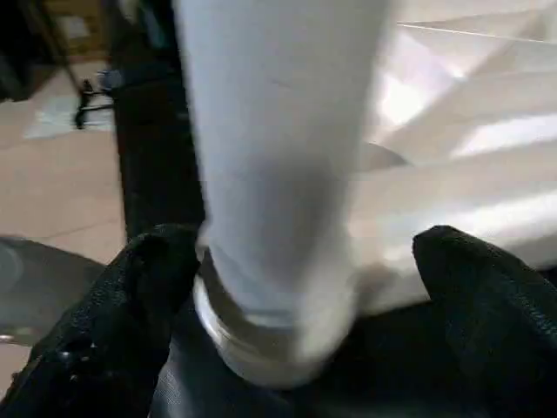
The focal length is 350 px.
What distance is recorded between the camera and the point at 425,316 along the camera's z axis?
0.151 meters

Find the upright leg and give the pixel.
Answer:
(278, 157)

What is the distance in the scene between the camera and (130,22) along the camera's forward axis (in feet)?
0.972

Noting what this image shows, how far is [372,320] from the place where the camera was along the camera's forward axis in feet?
0.491

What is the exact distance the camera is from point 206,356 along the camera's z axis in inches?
5.34

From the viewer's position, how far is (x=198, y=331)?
0.465ft

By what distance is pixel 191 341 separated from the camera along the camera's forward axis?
139 mm

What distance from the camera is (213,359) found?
0.135 meters

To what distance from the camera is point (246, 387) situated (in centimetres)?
12.9
